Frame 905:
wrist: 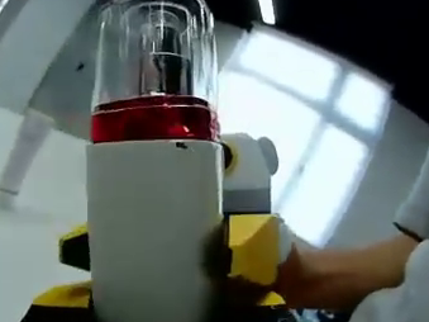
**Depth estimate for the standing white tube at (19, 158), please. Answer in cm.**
Its depth is about 35.8 centimetres.

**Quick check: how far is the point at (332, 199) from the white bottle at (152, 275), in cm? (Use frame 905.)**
Straight line: 239.3 centimetres.

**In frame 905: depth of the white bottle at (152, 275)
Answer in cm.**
Its depth is about 7.2 centimetres.

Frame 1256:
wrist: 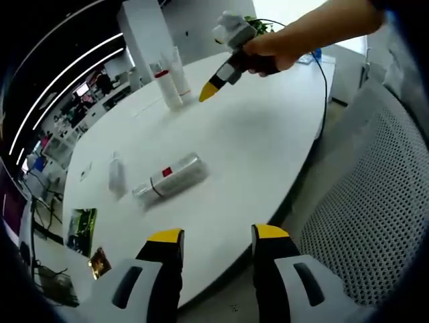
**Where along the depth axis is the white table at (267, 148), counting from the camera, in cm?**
Somewhere near 22.7 centimetres.

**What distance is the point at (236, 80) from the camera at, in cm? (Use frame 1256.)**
Estimated at 23.3 centimetres.

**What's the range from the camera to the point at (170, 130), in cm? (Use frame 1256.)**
Approximately 32.8 centimetres.

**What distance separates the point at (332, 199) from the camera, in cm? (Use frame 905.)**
It's roughly 219.4 centimetres from the lens.

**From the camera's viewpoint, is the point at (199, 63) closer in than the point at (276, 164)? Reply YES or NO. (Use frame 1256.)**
NO.

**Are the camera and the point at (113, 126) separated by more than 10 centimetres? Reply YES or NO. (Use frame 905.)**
NO.

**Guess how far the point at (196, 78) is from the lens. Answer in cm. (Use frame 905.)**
Roughly 7.8 centimetres.

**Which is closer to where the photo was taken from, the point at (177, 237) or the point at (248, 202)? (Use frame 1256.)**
The point at (177, 237).

